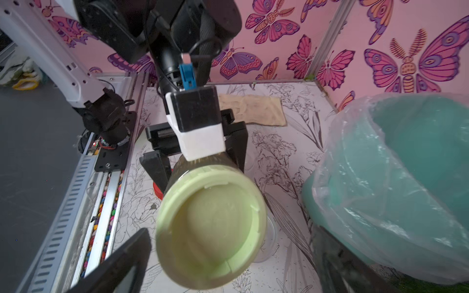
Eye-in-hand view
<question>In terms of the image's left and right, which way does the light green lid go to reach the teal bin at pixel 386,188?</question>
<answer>right</answer>
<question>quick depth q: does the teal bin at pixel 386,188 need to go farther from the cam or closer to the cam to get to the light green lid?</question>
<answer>closer</answer>
